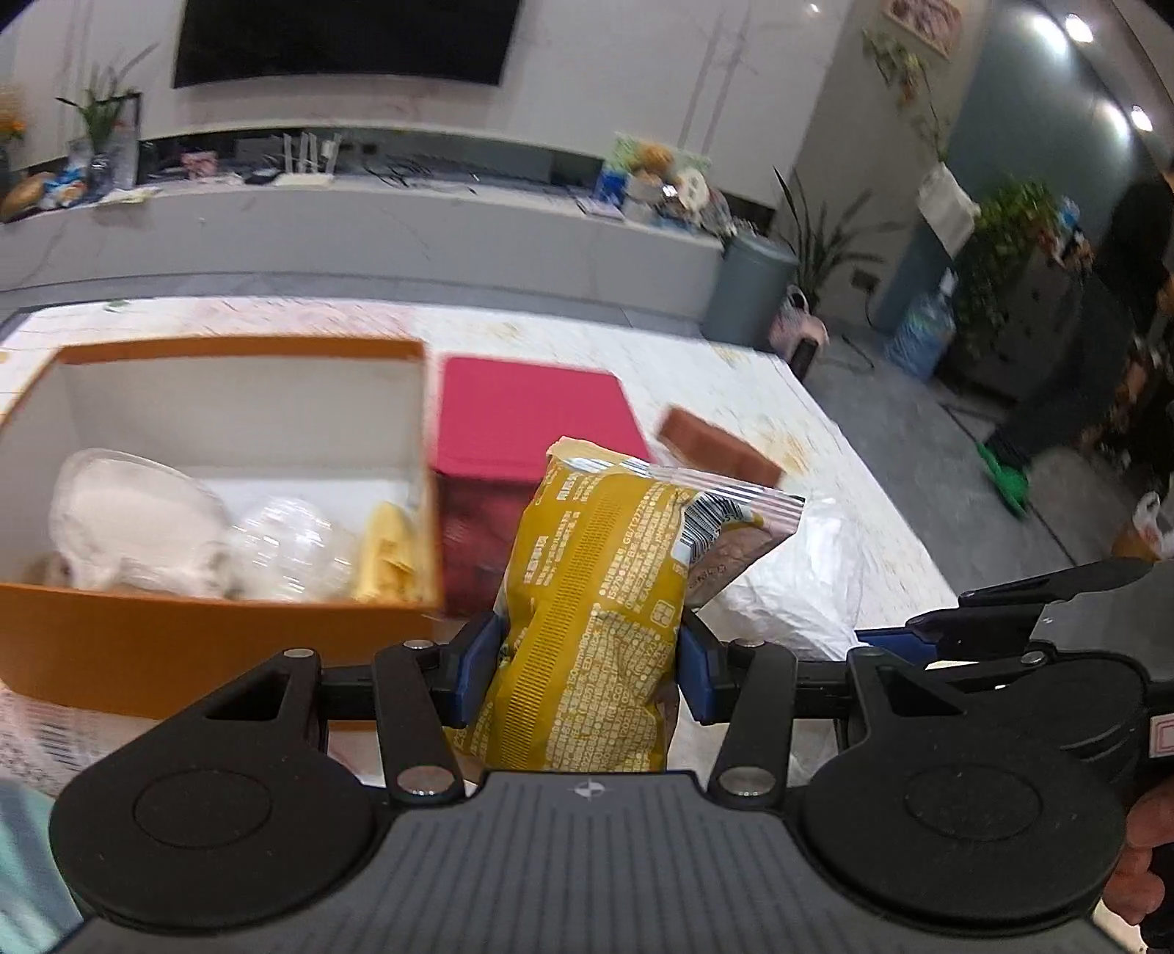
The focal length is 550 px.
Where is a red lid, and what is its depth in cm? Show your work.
Pixel: (503, 412)
Endpoints: (439, 415), (641, 433)
Size in pixels = √((641 − 439)² + (433 − 415)²) = 203 px
Actual size ≈ 11.2 cm
Distance = focal length × actual size ÷ size in pixels = 550 × 11.2 ÷ 203 = 30.3 cm
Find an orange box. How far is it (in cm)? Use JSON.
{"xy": [315, 419], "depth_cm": 34.3}
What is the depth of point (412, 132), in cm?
149.0
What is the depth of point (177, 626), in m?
0.17
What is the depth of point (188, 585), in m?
0.23
